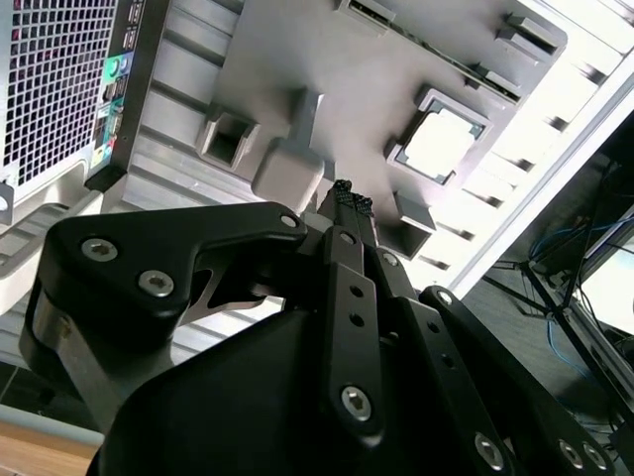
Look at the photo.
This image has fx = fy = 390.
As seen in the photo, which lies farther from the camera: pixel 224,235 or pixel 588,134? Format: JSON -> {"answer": "pixel 588,134"}
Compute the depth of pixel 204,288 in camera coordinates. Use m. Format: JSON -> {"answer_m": 0.097}
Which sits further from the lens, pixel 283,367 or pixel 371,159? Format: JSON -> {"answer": "pixel 371,159"}
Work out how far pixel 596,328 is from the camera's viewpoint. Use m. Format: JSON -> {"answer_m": 1.049}
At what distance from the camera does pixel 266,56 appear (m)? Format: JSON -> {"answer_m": 0.290}
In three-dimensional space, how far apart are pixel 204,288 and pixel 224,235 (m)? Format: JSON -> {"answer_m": 0.014}
